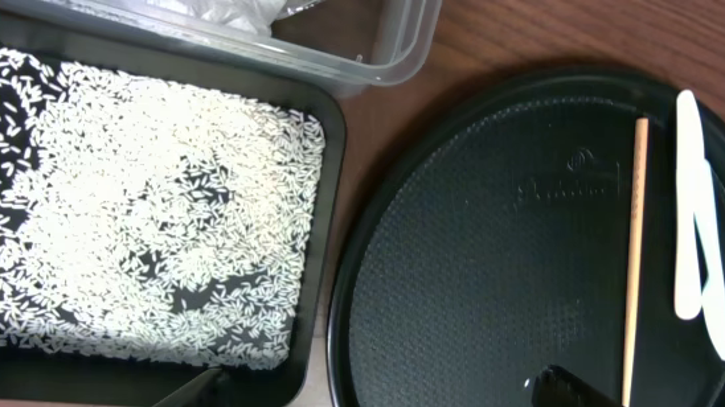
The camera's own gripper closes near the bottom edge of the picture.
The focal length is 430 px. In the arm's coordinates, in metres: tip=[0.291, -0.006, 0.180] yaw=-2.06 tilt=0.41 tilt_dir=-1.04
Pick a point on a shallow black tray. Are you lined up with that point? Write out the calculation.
Shallow black tray: pixel (7, 371)
Going straight down, the gripper lands at: (321, 259)
Gap right in the picture ≈ -0.175 m
Gap up in the picture ≈ -0.058 m
Picture right, in the arm's axes = (cos(yaw), sin(yaw)) = (cos(-2.06), sin(-2.06)) = (-0.470, -0.883)
Picture up, in the arm's axes = (-sin(yaw), cos(yaw)) = (0.883, -0.470)
Move = gap right * picture right + gap up * picture up = -0.175 * (-0.470, -0.883) + (-0.058) * (0.883, -0.470) = (0.031, 0.182) m
Target = tip + move = (0.291, -0.006) + (0.031, 0.182) = (0.322, 0.176) m
Distance to move = sqrt(0.031^2 + 0.182^2) = 0.185 m
Lined up (within 0.02 m)? 0.185 >= 0.02, so no
